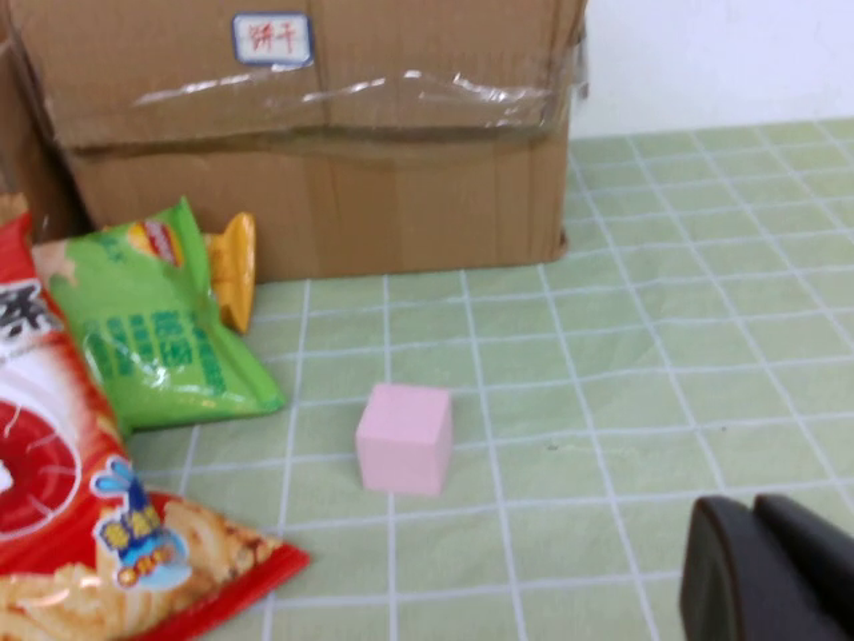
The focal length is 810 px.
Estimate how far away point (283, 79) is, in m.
0.422
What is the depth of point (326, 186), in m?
0.469
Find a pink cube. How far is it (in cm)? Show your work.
Location: (404, 436)
Endpoints: (398, 491), (409, 386)
Span in pixels = √((409 - 398)² + (491 - 386)²) = 106 px
Actual span ≈ 4.8 cm
Depth = focal length × actual span / span in pixels = 810 × 4.8 / 106 = 36.7 cm
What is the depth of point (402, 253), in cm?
50.5
